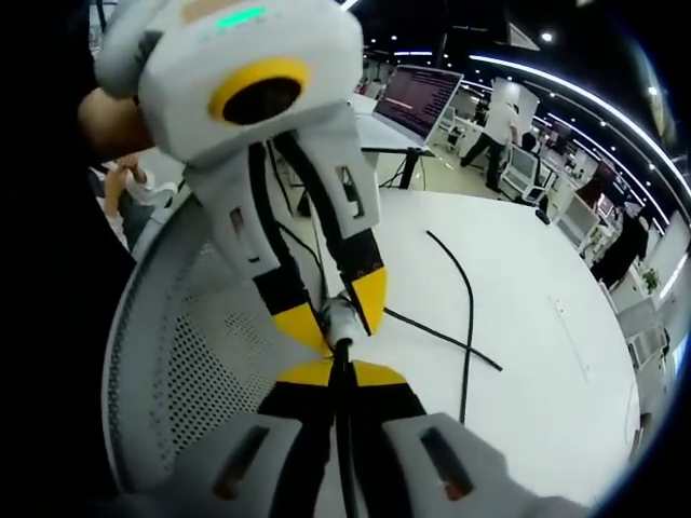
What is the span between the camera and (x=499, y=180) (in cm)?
270.1

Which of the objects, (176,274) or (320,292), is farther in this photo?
(320,292)

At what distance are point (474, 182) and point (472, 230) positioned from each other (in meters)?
3.076

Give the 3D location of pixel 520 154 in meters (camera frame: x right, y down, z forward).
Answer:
(2.076, -1.257, 1.877)

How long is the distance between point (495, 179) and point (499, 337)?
354.0 cm

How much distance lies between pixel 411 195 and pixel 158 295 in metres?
0.647

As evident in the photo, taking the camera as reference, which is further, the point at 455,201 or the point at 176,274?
the point at 455,201

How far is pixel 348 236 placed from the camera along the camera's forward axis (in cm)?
11.0

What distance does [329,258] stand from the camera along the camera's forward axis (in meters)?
0.411

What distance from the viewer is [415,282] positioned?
40.1cm

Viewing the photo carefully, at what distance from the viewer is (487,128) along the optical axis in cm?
259.3

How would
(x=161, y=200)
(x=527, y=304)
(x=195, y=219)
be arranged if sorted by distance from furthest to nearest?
(x=161, y=200) > (x=527, y=304) > (x=195, y=219)

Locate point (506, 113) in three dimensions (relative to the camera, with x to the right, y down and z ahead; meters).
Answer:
(2.383, -2.174, 2.186)

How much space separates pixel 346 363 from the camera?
0.113 m

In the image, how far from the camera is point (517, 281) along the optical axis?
17.58 inches

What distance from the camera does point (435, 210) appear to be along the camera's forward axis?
591 mm

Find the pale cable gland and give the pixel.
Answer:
(339, 318)

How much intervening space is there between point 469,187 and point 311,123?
3.322m
